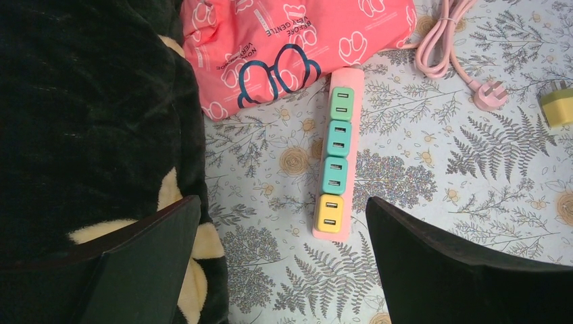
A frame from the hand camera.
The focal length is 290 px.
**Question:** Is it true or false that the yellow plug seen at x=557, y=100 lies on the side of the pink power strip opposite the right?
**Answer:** false

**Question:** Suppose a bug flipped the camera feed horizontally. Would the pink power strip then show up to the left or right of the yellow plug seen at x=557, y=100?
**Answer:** right

